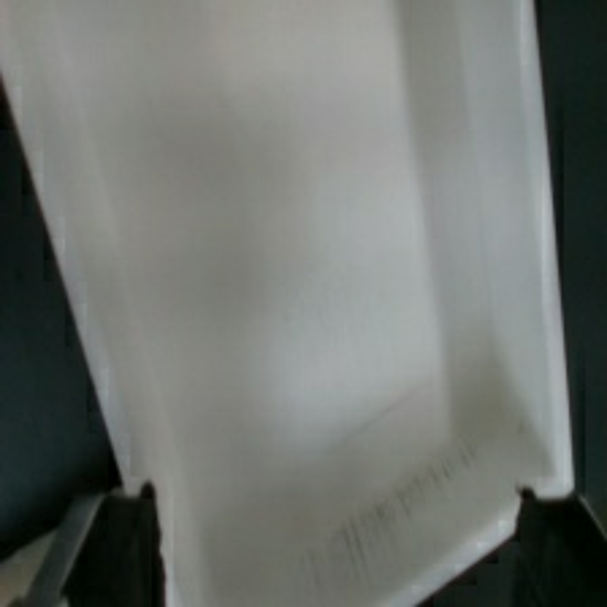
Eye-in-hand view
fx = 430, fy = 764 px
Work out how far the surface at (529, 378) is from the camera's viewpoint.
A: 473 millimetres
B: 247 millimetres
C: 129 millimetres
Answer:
B: 247 millimetres
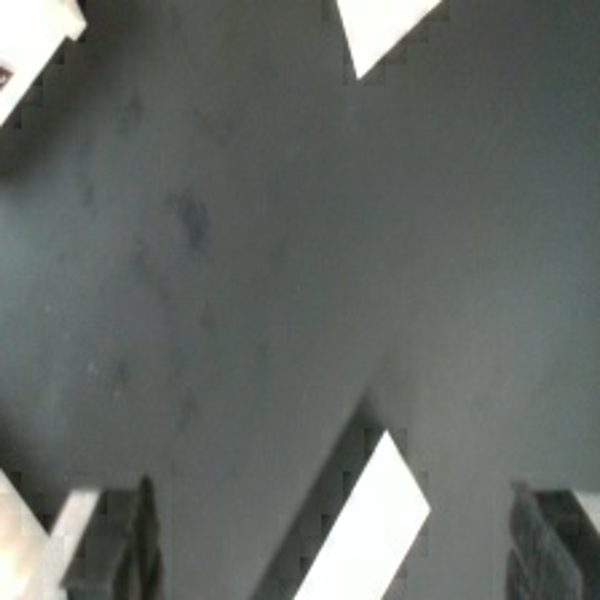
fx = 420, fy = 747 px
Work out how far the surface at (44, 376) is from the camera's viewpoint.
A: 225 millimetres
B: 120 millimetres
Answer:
A: 225 millimetres
